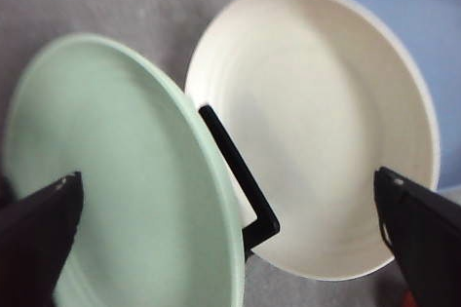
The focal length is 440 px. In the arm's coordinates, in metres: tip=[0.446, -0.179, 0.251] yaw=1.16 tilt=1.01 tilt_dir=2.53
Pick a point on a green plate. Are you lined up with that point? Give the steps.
Green plate: pixel (156, 260)
Spot straight below the gripper: (155, 285)
Error right in the picture ≈ -0.001 m
Error up in the picture ≈ 0.010 m
Picture right, in the arm's axes = (cos(yaw), sin(yaw)) = (cos(1.16), sin(1.16)) = (0.399, 0.917)
Picture up, in the arm's axes = (-sin(yaw), cos(yaw)) = (-0.917, 0.399)
Move = error right × picture right + error up × picture up = -0.001 × (0.399, 0.917) + 0.010 × (-0.917, 0.399) = (-0.010, 0.003) m
New position = tip + move = (0.446, -0.179) + (-0.010, 0.003) = (0.436, -0.176) m
Length of the move = √((-0.010)² + 0.003²) = 0.010 m
Lined up (within 0.02 m)? 0.010 < 0.02, so yes
